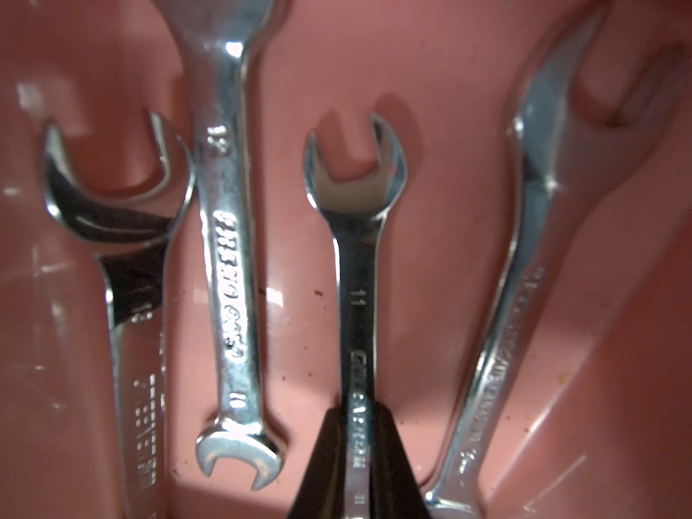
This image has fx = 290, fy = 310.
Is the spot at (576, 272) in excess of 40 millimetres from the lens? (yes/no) Yes.
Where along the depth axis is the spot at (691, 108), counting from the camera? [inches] I'd estimate 2.4 inches.
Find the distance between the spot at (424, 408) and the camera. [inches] Roughly 3.8 inches from the viewpoint.
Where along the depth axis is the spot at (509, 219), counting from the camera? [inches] I'd estimate 2.8 inches.
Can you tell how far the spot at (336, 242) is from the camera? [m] Roughly 0.073 metres from the viewpoint.
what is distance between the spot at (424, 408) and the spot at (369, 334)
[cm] My estimate is 3.5 centimetres.
